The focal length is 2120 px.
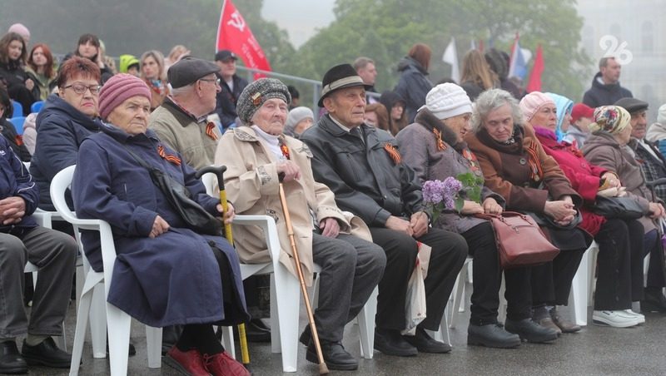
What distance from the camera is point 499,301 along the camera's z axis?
44.0ft

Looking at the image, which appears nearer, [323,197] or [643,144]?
[323,197]

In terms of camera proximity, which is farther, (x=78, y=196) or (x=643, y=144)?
(x=643, y=144)

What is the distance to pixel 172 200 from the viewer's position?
10461mm

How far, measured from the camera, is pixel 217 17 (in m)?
51.9

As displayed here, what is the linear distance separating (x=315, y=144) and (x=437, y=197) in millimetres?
805

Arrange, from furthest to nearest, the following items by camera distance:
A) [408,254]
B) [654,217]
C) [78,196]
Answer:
[654,217] > [408,254] > [78,196]

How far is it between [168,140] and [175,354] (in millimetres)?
2372

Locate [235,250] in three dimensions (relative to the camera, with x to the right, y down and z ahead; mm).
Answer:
(-493, 317, 10695)

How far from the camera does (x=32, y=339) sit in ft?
36.0

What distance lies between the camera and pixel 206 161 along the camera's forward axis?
12.7 m

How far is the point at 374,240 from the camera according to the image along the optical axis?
40.8 ft

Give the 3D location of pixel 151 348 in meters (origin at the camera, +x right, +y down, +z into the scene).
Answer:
(-0.96, 0.85, 11.20)

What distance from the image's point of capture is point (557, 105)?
16578 millimetres

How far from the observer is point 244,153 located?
470 inches

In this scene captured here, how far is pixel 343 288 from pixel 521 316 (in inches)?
99.3

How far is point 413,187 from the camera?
1335 centimetres

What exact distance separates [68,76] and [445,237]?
247 cm

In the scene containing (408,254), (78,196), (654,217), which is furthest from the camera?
(654,217)

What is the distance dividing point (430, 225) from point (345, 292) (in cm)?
169

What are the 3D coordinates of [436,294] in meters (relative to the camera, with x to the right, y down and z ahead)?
(0.62, 0.64, 12.70)

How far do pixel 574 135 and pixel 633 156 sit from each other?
3791 millimetres

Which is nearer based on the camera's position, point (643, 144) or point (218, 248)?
point (218, 248)
